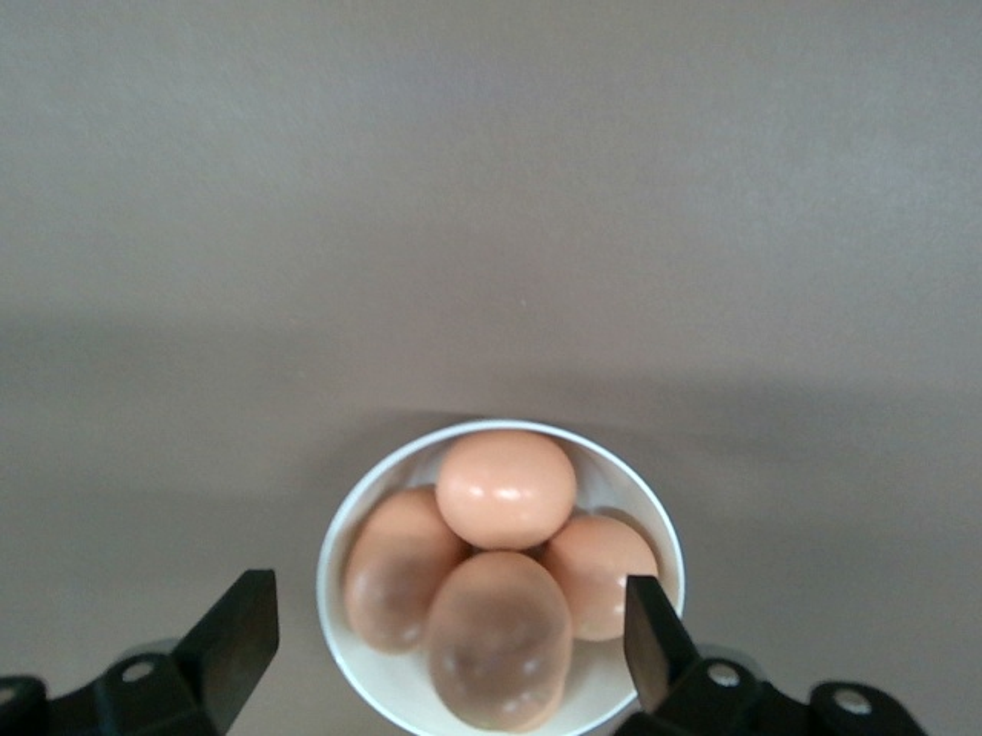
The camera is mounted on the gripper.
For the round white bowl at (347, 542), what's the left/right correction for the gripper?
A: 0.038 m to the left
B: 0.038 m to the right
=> A
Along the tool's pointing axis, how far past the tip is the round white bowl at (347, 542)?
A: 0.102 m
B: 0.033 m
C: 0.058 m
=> B
